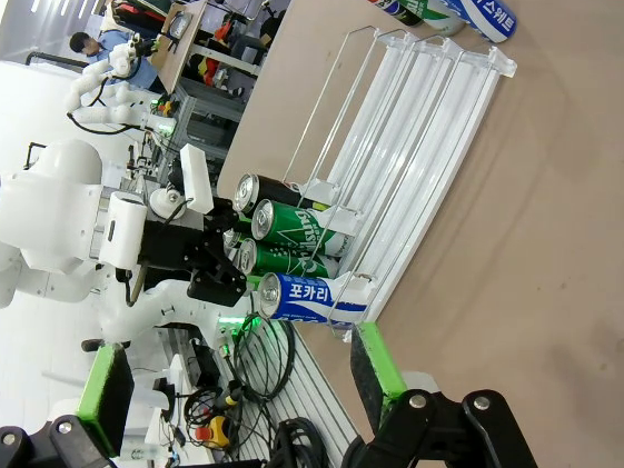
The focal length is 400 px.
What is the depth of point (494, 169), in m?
0.376
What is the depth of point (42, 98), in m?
3.389
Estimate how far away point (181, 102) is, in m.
2.462
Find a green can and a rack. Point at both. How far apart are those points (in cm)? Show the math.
Green can: pixel (291, 227), depth ≈ 49.1 cm
Rack: pixel (422, 107), depth ≈ 47.3 cm
Difference in the image plane ≈ 22.6 cm
Depth difference = 49.1 − 47.3 = 1.8 cm
Distance = √(difference in the image plane² + depth difference²) = √(22.6² + 1.8²) = 22.7 cm
